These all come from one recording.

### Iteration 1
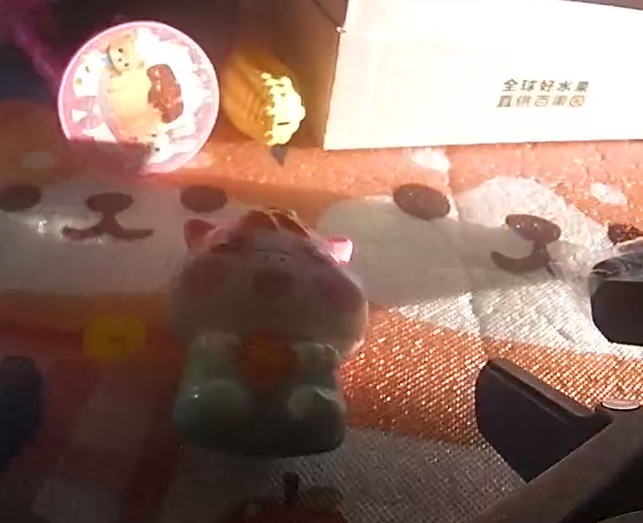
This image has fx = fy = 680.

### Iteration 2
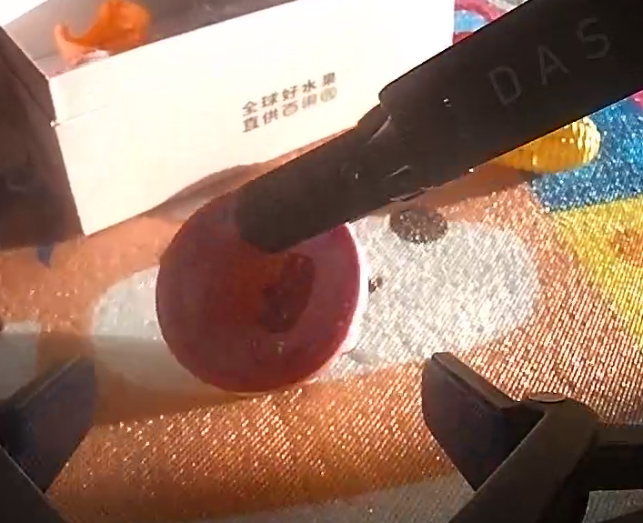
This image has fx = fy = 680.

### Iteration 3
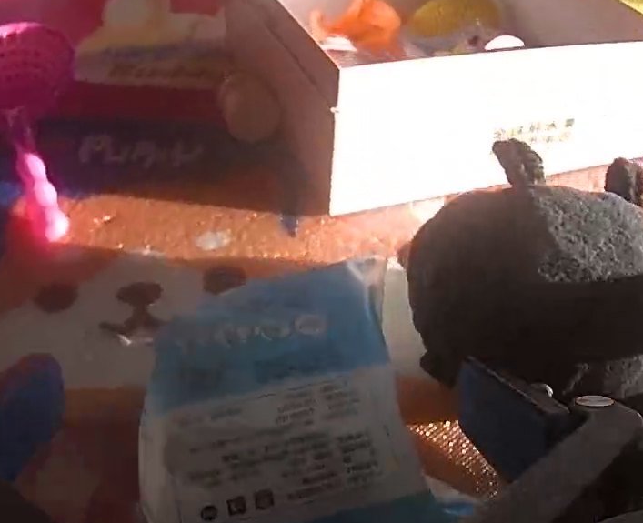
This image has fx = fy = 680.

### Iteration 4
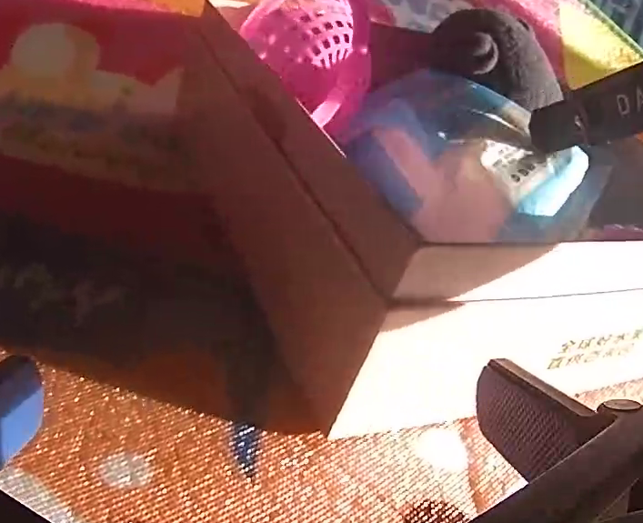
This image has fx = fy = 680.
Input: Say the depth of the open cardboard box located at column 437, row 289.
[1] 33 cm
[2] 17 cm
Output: [2]
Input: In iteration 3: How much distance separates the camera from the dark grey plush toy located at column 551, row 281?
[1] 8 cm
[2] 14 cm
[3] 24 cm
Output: [2]
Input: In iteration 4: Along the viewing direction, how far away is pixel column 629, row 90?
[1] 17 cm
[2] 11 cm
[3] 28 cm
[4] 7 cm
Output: [1]
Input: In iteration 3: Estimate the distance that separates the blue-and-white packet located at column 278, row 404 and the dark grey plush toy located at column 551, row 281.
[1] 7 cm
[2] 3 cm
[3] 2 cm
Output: [1]
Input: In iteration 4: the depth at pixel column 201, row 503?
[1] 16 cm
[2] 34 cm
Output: [1]
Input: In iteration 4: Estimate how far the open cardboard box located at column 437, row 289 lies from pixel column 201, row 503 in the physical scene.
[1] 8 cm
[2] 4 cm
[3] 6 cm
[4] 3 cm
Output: [1]
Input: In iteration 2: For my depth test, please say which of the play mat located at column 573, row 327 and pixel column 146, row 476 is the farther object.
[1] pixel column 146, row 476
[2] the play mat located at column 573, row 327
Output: [2]
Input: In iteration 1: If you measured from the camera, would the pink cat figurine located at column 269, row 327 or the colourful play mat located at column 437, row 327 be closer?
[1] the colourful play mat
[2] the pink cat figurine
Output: [2]
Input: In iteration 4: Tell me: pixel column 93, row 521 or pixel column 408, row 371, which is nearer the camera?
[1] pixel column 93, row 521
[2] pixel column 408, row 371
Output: [1]
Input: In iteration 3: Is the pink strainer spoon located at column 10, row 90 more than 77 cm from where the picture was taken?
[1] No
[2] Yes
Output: [1]
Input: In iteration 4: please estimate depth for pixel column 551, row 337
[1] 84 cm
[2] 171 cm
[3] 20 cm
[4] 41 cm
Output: [3]
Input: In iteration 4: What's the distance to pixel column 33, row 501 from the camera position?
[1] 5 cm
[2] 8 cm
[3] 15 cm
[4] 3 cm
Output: [3]
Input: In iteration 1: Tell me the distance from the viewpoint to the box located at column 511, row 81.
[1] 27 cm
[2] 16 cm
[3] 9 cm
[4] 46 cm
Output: [1]
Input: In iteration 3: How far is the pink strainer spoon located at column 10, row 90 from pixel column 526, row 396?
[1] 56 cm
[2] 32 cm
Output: [2]
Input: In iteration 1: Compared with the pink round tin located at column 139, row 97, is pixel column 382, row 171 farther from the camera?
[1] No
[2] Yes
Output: [2]
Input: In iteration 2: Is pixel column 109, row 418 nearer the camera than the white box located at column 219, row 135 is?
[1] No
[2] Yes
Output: [2]
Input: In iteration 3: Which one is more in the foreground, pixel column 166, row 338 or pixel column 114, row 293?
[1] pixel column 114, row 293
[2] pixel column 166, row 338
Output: [2]
